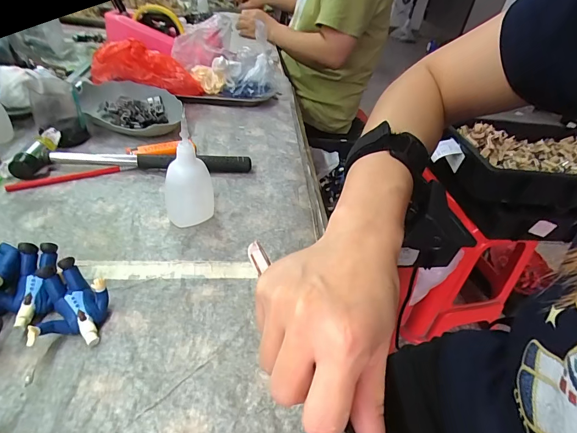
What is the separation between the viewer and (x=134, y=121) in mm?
493

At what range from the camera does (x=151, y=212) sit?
1.169 ft

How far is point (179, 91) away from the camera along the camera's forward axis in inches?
21.95

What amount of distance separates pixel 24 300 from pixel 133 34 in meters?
0.53

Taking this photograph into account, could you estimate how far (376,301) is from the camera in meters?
0.17

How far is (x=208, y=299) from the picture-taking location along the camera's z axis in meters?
0.28

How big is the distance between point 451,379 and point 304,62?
0.99 meters

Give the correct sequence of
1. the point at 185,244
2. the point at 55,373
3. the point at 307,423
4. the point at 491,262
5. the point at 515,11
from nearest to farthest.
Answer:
the point at 307,423 → the point at 55,373 → the point at 515,11 → the point at 185,244 → the point at 491,262

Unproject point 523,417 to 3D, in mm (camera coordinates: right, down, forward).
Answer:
(155, 133, 232)

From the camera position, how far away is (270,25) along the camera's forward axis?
985mm

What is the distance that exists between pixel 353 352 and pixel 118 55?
1.842 ft

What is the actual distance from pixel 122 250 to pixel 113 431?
0.15 meters

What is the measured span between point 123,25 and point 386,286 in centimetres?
63.8

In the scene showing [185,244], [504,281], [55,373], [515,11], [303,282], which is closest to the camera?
[303,282]

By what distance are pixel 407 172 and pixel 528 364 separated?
149mm

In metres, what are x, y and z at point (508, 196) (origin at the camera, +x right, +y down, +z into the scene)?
(0.504, -0.046, 0.805)

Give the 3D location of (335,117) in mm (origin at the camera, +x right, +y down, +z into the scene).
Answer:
(161, -338, 1205)

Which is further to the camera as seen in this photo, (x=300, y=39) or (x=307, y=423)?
(x=300, y=39)

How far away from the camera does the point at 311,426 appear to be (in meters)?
0.15

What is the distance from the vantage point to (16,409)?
0.663 feet

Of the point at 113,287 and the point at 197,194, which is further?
the point at 197,194

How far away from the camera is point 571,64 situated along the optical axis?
8.79 inches

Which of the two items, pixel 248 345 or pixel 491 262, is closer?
pixel 248 345
